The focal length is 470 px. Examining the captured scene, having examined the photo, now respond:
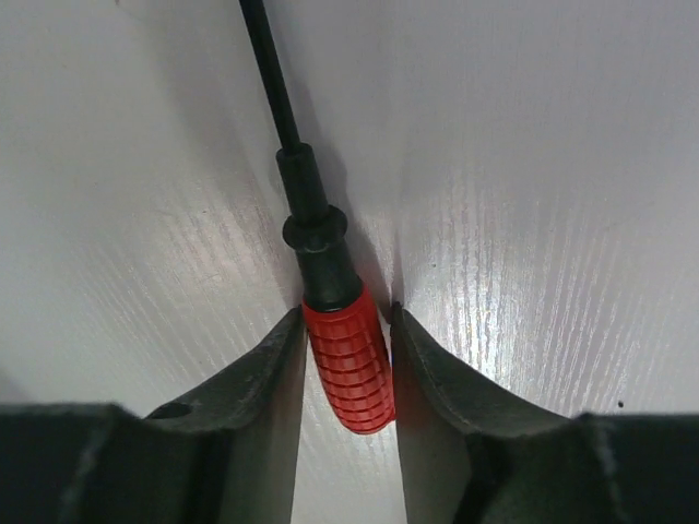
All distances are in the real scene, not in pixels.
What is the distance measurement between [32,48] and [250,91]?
0.148 ft

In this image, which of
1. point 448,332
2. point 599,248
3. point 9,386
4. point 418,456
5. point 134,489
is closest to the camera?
point 134,489

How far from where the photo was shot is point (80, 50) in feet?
0.319

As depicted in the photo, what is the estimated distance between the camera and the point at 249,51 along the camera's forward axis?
0.097 m

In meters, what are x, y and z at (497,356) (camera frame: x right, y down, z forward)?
(0.051, 0.033, 0.162)

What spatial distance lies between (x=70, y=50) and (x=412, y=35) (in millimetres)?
71

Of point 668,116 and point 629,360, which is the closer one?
point 668,116

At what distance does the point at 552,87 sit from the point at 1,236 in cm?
14.6

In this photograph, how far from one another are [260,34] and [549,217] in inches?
3.32

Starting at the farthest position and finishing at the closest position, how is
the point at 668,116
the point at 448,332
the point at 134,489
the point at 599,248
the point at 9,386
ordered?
1. the point at 9,386
2. the point at 448,332
3. the point at 599,248
4. the point at 668,116
5. the point at 134,489

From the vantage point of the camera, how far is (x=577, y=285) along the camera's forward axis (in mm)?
140

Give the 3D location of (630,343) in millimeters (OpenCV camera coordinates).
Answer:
(95, 27, 156)

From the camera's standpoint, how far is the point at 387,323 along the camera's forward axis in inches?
5.89

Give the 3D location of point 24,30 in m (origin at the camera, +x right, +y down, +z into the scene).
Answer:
(-0.066, -0.047, 0.095)

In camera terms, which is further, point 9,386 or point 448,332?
point 9,386

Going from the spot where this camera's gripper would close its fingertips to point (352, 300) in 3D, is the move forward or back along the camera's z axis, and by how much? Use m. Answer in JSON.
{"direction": "back", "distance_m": 0.021}

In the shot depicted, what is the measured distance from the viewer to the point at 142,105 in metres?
0.105

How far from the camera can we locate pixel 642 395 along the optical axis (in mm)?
176

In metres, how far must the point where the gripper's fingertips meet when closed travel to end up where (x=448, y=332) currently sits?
0.033

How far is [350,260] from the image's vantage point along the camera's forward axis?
0.127 meters

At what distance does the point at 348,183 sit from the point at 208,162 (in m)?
0.034

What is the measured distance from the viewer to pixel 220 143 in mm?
111

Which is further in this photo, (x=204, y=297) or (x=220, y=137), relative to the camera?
(x=204, y=297)

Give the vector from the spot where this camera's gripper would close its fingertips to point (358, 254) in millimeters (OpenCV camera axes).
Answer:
(3, -19, -17)

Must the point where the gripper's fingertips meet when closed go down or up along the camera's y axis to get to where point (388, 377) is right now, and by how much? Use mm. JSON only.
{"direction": "down", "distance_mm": 19}

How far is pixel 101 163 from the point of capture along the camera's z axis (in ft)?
0.375
